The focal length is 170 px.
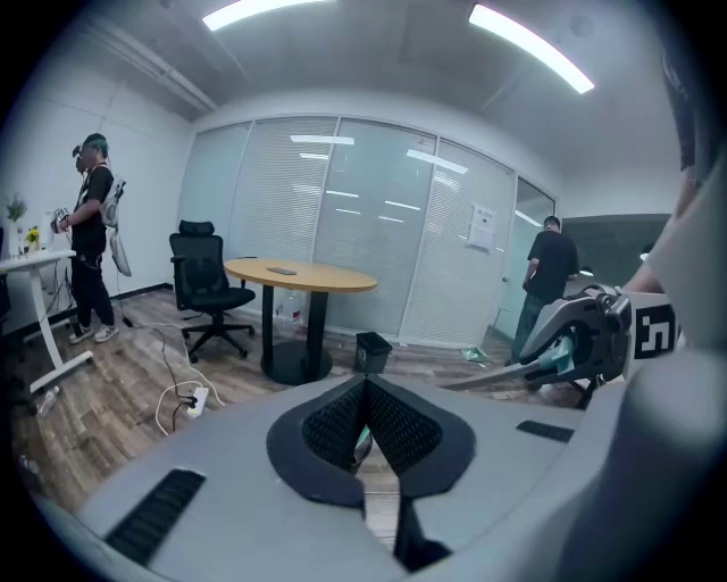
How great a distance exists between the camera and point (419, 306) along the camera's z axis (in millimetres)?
1822

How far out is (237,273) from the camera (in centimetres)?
65.6

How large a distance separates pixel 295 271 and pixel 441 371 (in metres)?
1.498

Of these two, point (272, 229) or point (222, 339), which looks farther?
point (272, 229)

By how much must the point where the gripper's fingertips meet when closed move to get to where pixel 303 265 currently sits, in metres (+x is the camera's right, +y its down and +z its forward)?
(-0.490, -0.251, 1.203)

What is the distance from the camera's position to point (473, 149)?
1413 mm

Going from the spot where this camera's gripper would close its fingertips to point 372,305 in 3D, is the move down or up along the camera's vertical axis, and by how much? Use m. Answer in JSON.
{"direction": "down", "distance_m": 0.106}

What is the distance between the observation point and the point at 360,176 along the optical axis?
5.020 ft

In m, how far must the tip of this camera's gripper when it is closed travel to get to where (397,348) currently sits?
1.780

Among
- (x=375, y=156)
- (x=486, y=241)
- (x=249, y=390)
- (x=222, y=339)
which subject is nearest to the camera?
(x=249, y=390)

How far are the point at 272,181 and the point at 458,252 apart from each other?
2135 millimetres

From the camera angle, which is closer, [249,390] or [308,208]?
[249,390]

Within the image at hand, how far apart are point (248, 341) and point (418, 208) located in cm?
205.1

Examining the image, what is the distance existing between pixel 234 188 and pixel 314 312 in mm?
1817

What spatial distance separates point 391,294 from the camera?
1793mm

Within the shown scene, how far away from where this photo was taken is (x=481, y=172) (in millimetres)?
1495

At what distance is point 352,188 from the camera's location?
1.555 metres

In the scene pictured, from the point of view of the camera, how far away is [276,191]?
5.059ft

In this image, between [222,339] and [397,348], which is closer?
[222,339]

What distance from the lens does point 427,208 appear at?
1599 mm

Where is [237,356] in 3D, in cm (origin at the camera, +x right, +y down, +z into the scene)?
(-97.7, 51.1, 110.4)

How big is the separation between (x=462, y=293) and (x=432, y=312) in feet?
1.361

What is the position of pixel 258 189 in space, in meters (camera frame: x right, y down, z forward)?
(-1.147, -1.093, 1.527)

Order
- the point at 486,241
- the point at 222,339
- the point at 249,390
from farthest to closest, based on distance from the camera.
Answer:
the point at 486,241 → the point at 222,339 → the point at 249,390

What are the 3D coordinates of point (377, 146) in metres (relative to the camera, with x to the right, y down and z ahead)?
(0.133, -1.479, 1.456)

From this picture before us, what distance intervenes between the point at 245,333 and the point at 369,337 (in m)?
1.171

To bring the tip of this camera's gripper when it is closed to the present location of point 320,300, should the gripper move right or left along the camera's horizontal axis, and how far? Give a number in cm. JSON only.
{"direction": "left", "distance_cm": 26.6}
